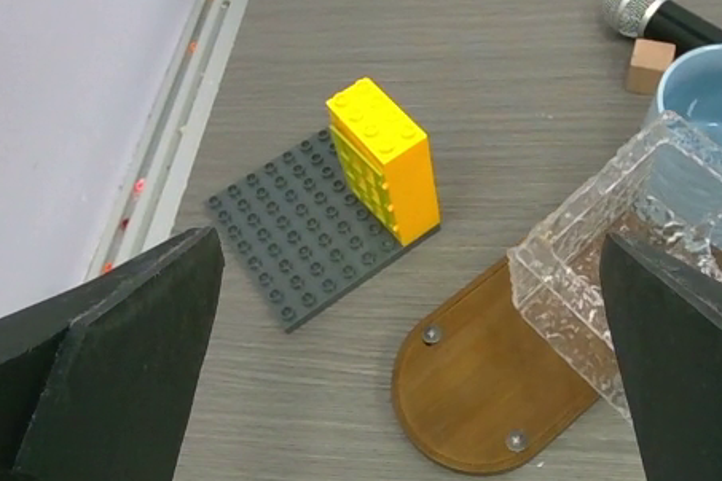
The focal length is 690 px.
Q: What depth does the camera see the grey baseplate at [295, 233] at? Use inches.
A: 19.2
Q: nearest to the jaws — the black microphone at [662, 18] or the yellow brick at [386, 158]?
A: yellow brick
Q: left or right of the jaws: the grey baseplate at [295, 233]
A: left
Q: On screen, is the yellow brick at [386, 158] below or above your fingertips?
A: above
